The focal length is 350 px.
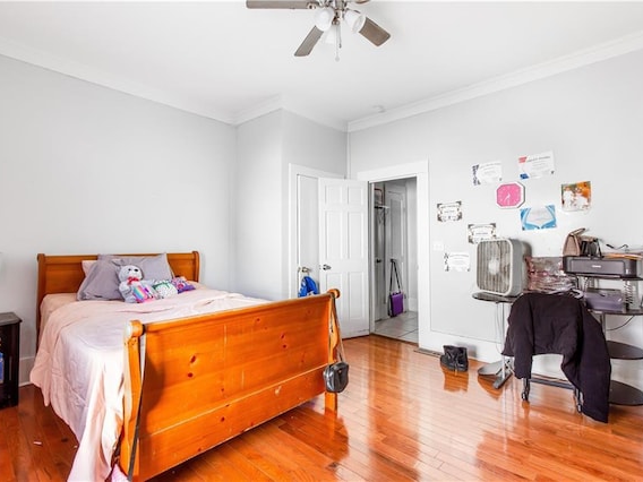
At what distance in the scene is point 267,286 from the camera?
13.4 feet

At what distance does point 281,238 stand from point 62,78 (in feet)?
8.40

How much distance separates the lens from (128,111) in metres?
3.58

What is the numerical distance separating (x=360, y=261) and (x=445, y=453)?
106 inches

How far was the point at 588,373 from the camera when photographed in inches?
91.5

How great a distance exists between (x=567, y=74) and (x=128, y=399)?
13.5 feet

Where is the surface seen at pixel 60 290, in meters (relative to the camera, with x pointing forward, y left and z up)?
(3.06, 2.34, -0.44)

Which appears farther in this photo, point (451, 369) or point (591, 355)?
point (451, 369)

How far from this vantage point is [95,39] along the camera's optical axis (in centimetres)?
281

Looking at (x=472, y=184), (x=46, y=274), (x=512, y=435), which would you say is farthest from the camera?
(x=472, y=184)

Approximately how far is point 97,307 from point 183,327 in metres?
1.33

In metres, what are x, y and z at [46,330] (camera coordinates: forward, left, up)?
(2.43, 1.96, -0.64)

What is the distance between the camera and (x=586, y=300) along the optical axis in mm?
2682

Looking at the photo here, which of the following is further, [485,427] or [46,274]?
[46,274]

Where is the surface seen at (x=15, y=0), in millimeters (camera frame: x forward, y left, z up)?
(2370, 2134, 1676)

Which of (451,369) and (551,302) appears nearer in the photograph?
(551,302)

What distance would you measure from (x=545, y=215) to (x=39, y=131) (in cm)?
466

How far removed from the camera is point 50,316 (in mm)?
2536

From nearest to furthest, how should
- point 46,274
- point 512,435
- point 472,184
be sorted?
point 512,435, point 46,274, point 472,184

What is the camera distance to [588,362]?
2323 millimetres

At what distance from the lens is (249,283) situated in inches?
169

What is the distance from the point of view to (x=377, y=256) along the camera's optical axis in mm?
5503

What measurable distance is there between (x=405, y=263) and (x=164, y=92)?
181 inches
